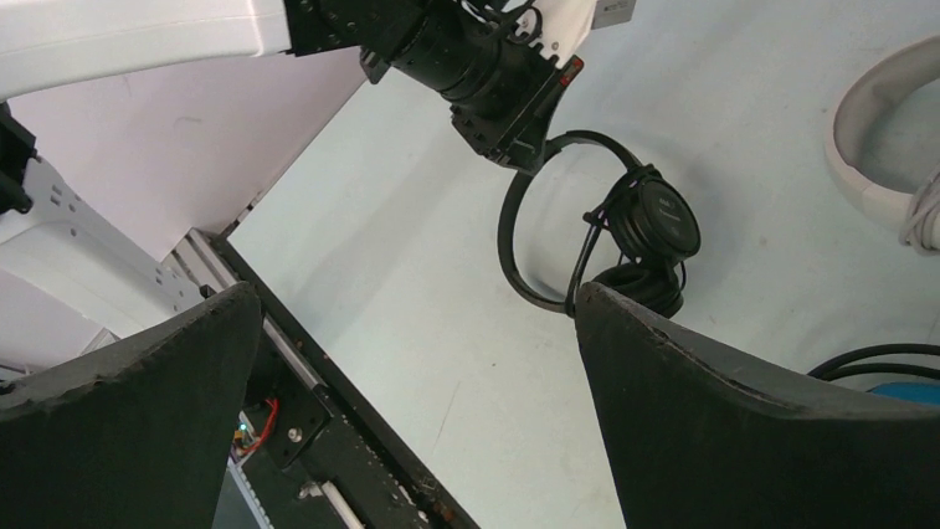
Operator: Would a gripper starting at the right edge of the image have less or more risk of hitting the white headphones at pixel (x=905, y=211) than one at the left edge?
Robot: More
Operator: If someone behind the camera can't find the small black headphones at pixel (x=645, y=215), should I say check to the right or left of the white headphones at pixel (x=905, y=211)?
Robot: Left
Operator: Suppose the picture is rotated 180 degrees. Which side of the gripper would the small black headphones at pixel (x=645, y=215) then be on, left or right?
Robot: Left
